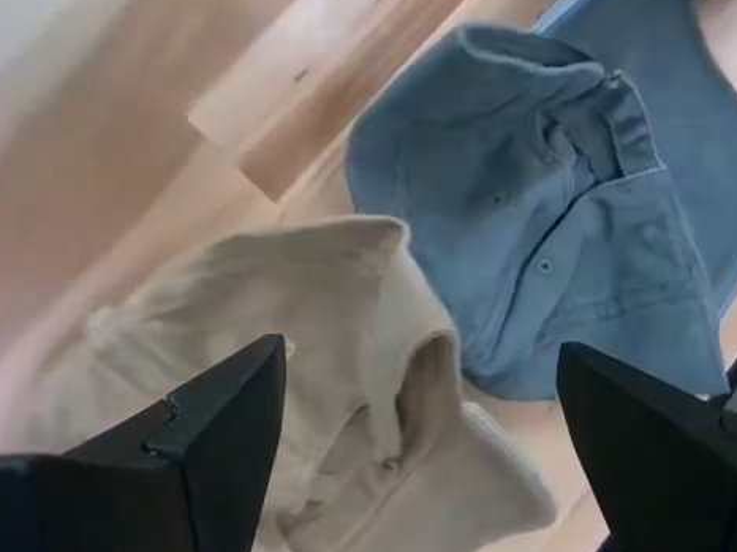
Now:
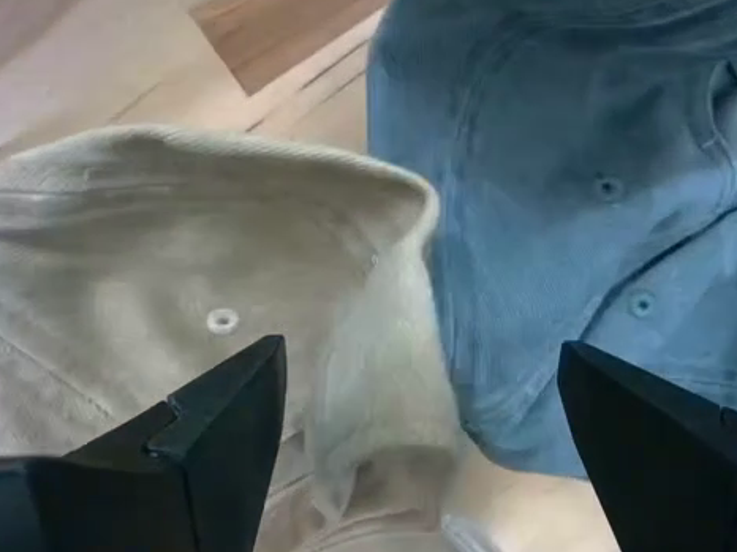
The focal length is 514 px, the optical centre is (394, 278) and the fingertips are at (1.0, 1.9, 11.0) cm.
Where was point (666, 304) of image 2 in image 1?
[560, 262]
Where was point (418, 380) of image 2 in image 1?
[425, 333]
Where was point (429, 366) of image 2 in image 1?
[431, 321]
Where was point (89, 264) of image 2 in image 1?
[206, 326]
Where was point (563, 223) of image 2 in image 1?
[477, 226]
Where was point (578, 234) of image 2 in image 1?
[488, 230]
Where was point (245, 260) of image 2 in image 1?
[294, 302]
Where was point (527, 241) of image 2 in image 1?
[461, 243]
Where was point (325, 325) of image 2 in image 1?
[352, 332]
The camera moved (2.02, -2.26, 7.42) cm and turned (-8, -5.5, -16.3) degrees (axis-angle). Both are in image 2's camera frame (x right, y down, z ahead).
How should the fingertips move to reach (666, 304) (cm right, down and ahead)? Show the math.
Same point in image 1: (560, 262)
Lens distortion: small
With the camera's turn undone = (560, 262) rotated by (8, 5.5, 16.3) degrees = (625, 245)
Shift in y = 245 - 304 = -59 px
Pixels from centre = 245 - 278 = -33 px
Depth = (focal length × move down - pixels from centre × move ahead) / shift = (514 × (-2.26) - (-33) × 7.42) / (-59) = (-1161.64 - (-244.86)) / (-59) = -916.78 / (-59) = 15.5 cm
Right of the camera = (x - centre x) × depth / focal length = (666 - 394) × 15.5 / 514 = 8.2 cm
Down from the camera = (y - centre y) × depth / focal length = (304 - 278) × 15.5 / 514 = 0.8 cm
From the fingertips = (right, down, depth) - fingertips = (8.2, 0.8, 15.5) - (1.0, 1.9, 11.0) = (7.2, -1.1, 4.5) cm
Between the fingers? no
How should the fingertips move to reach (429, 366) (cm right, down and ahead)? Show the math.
Same point in image 1: (431, 321)
Lens distortion: small
With the camera's turn undone = (431, 321) rotated by (8, 5.5, 16.3) degrees = (477, 266)
Shift in y = 266 - 366 = -100 px
Pixels from centre = 266 - 278 = -12 px
Depth = (focal length × move down - pixels from centre × move ahead) / shift = (514 × (-2.26) - (-12) × 7.42) / (-100) = (-1161.64 - (-89.04)) / (-100) = -1072.6 / (-100) = 10.7 cm
Right of the camera = (x - centre x) × depth / focal length = (429 - 394) × 10.7 / 514 = 0.7 cm
Down from the camera = (y - centre y) × depth / focal length = (366 - 278) × 10.7 / 514 = 1.8 cm
From the fingertips = (right, down, depth) - fingertips = (0.7, 1.8, 10.7) - (1.0, 1.9, 11.0) = (-0.3, -0.1, -0.3) cm
Between the fingers? yes
